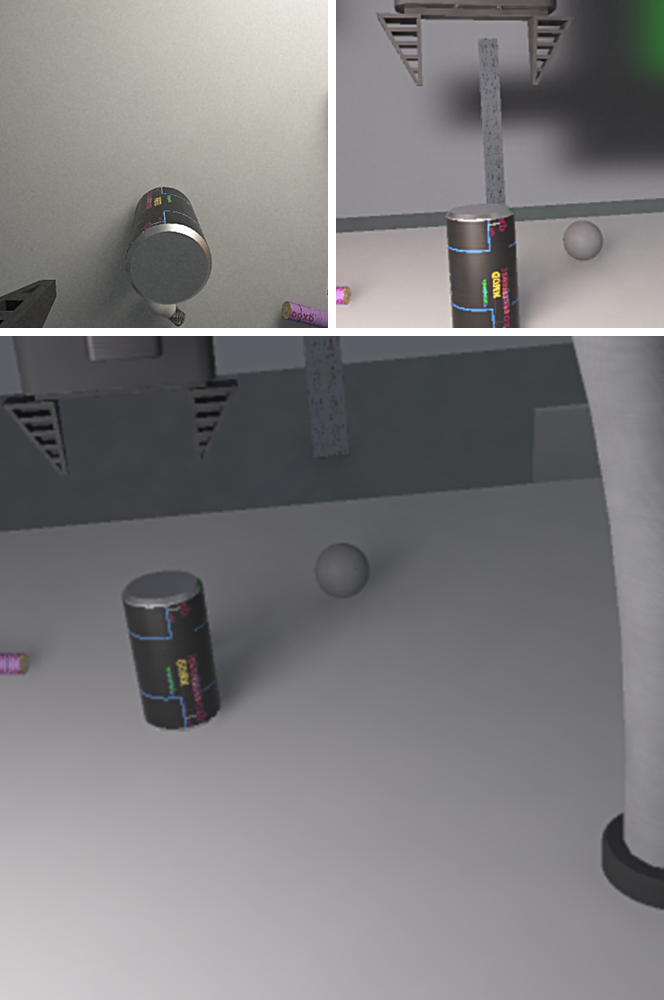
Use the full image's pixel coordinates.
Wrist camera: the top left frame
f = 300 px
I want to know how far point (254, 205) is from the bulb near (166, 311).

About 15.6 cm

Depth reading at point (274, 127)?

About 32.7 cm

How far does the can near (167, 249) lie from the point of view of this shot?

About 21.7 cm

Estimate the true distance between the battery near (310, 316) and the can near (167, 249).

About 24.5 cm

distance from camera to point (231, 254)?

About 35.1 cm

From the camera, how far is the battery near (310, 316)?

About 34.6 cm

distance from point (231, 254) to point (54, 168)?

About 22.8 cm

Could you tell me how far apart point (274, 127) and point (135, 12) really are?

About 19.3 cm

